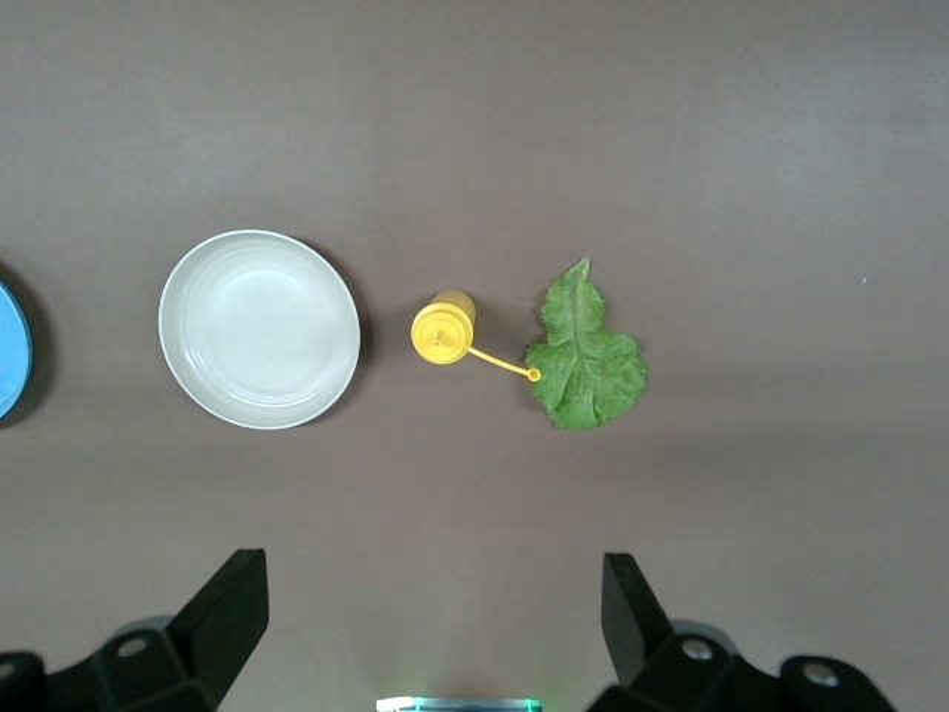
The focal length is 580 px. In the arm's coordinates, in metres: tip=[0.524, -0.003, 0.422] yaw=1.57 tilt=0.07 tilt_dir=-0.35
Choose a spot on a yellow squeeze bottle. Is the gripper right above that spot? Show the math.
Yellow squeeze bottle: pixel (441, 328)
Going straight down, the gripper lands at: (473, 339)
Error right in the image ~ -0.020 m
Error up in the image ~ 0.033 m
Image right, in the arm's axes = (cos(yaw), sin(yaw)) = (cos(1.57), sin(1.57)) = (0.001, 1.000)
Image up, in the arm's axes = (-sin(yaw), cos(yaw)) = (-1.000, 0.001)
Move = error right * image right + error up * image up = -0.020 * (0.001, 1.000) + 0.033 * (-1.000, 0.001) = (-0.033, -0.020) m
Target = tip + move = (0.524, -0.003) + (-0.033, -0.020) = (0.491, -0.023) m
Distance to move = sqrt((-0.033)**2 + (-0.020)**2) = 0.039 m
Lined up (within 0.02 m)? 0.039 >= 0.02, so no
